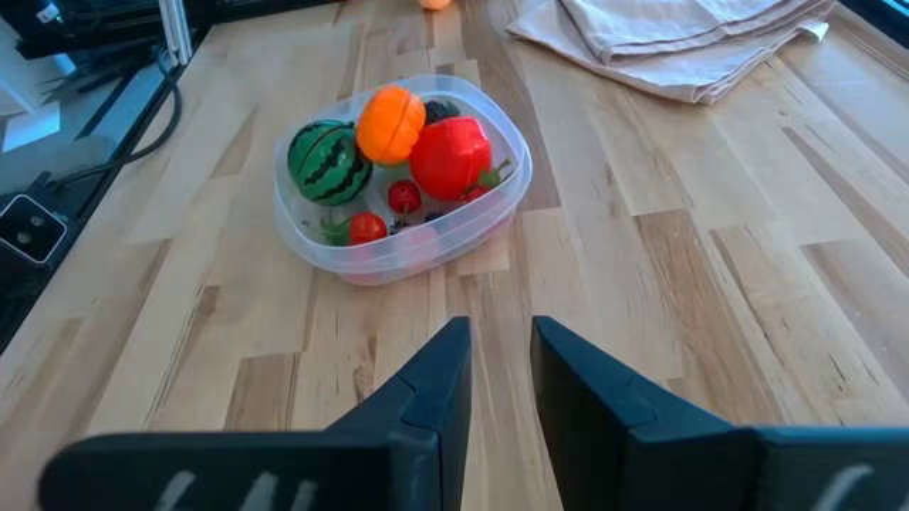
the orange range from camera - 29.2cm.
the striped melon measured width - 4.9cm.
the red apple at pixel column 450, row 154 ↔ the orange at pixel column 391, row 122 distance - 4.3cm.
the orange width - 3.9cm.
